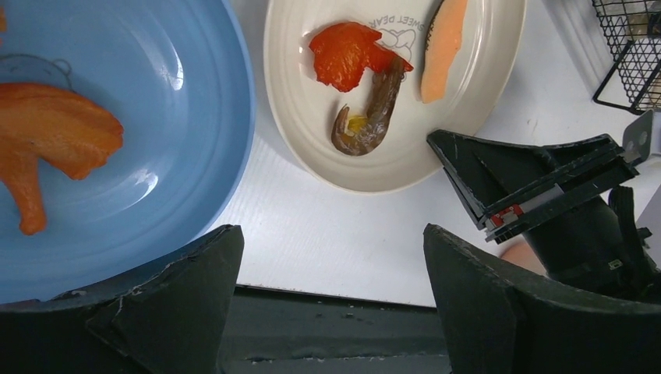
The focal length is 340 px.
Looking down the gripper's axis, how far ahead of the tips is the cream plate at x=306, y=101 (millimeters)?
About 109 millimeters.
Lateral offset direction of the cream plate relative to the TCP: left or right?
Left.
